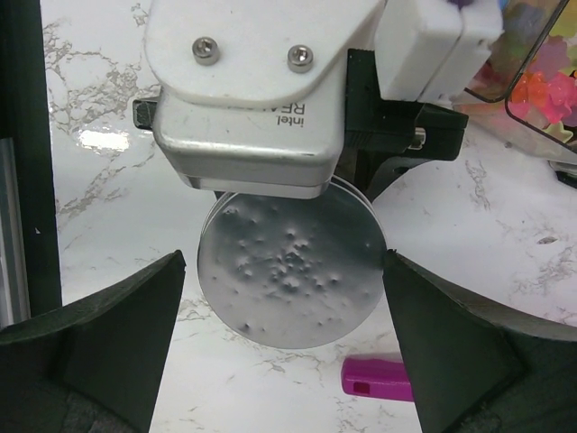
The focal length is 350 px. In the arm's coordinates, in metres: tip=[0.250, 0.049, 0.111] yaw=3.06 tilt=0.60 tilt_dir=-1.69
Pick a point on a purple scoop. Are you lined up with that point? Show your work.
Purple scoop: at (375, 378)
Spot straight below the gripper: (282, 264)
Offset right in the picture ≈ 0.070 m
Offset up in the picture ≈ -0.125 m
Picture right, in the arm's axes = (cos(yaw), sin(yaw)) = (cos(3.06), sin(3.06)) = (-0.997, 0.082)
Picture up, in the arm's axes = (-sin(yaw), cos(yaw)) = (-0.082, -0.997)
Move = offset right × picture right + offset up × picture up = 0.070 × (-0.997, 0.082) + (-0.125) × (-0.082, -0.997) = (-0.060, 0.130) m
Target = tip + move = (0.250, 0.049) + (-0.060, 0.130) = (0.190, 0.179) m
Distance to move = √((-0.060)² + 0.130²) = 0.143 m
Lined up (within 0.02 m)? 0.143 ≥ 0.02, so no
